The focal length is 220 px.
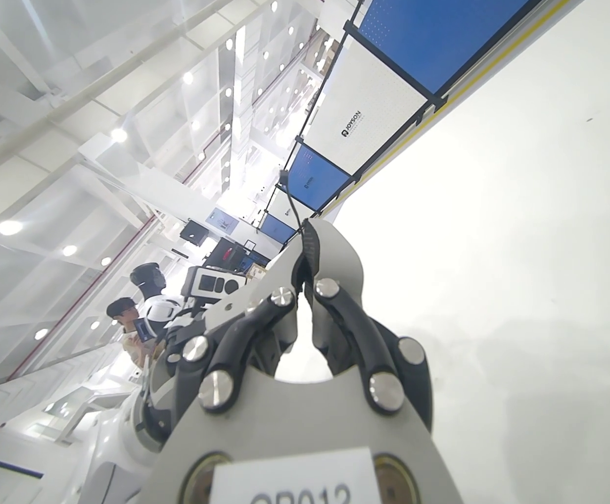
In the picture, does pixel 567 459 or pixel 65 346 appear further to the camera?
pixel 65 346

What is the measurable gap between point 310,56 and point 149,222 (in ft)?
17.718

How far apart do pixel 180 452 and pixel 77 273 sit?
5.819 meters

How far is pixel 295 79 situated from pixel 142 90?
3.556 m

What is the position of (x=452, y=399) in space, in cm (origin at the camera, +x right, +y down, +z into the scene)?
(10.7, 10.5, 15.9)

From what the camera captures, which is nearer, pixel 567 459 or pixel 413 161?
pixel 567 459

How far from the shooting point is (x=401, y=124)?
185.6 centimetres

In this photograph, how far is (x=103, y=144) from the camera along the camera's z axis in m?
3.036

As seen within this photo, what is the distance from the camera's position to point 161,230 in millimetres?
4693

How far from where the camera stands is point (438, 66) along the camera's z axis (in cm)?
143.2

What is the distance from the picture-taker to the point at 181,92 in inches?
148.75

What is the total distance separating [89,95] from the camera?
3003mm

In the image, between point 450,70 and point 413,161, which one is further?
point 450,70

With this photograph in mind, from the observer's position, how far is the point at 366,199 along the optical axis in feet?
1.729

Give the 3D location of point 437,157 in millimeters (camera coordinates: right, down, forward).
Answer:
(219, -156, 329)

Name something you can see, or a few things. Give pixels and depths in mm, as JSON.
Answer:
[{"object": "white label", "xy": [291, 482], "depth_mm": 49}, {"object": "grey plate", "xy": [296, 427], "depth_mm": 58}]

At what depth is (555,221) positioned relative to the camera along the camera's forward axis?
14.4 cm

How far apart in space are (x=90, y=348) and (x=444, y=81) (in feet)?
23.250
